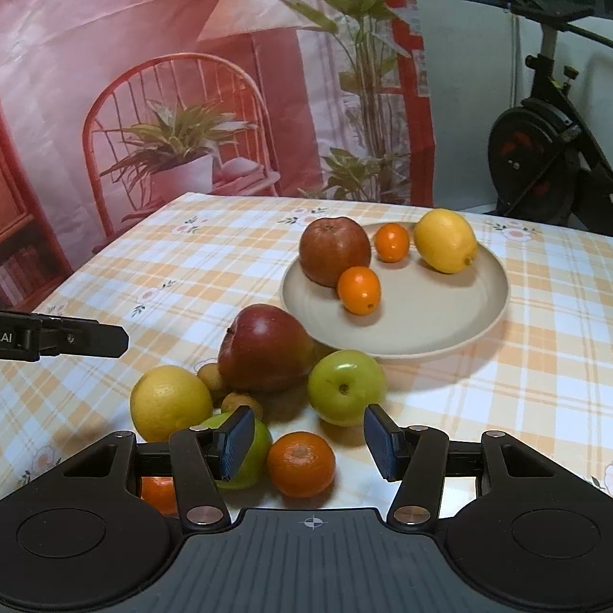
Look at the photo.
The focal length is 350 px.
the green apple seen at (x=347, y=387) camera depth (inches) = 8
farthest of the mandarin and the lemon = lemon
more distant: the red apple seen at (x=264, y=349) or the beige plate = beige plate
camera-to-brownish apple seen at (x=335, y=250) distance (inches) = 11
